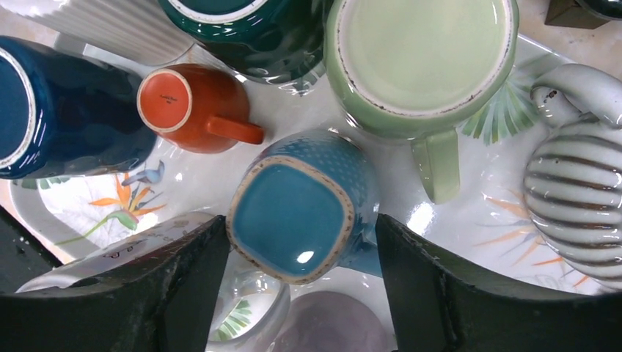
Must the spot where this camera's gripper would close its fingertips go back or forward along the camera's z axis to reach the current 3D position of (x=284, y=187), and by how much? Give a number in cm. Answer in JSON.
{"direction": "back", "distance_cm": 2.1}

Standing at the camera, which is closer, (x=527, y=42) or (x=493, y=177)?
(x=527, y=42)

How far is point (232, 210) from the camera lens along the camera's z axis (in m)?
0.13

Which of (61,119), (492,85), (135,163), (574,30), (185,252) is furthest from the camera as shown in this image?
(135,163)

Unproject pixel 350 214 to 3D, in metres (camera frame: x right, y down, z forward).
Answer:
(0.015, 0.014, 0.127)

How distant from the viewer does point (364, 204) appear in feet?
0.47

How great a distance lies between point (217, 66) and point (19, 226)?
0.25m

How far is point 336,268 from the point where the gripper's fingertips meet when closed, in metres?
0.10

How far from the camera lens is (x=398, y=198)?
8.88 inches

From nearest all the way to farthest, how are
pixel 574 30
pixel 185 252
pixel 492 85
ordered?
pixel 185 252
pixel 492 85
pixel 574 30

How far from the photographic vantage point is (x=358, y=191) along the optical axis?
14.0 cm

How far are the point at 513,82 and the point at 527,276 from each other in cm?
13.2

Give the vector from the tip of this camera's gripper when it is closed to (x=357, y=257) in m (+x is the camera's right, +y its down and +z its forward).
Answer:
(0.026, 0.017, 0.001)

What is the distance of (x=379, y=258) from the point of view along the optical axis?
15.0 centimetres

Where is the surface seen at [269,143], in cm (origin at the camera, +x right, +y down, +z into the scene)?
(-3.1, -2.6, 23.8)

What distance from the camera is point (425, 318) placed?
9.1cm

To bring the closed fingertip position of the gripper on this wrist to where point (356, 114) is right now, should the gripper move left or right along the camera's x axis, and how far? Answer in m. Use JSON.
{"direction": "right", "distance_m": 0.025}

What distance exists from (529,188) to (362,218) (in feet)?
0.40

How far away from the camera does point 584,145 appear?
0.502 feet

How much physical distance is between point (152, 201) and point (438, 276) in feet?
0.80

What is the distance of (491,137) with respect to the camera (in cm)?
21.1

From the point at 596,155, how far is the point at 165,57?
0.882 ft

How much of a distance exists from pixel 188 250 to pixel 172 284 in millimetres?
15

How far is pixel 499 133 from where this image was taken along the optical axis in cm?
21.0

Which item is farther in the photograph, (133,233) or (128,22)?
(133,233)

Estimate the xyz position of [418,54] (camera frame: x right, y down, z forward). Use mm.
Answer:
(45, -52, 132)
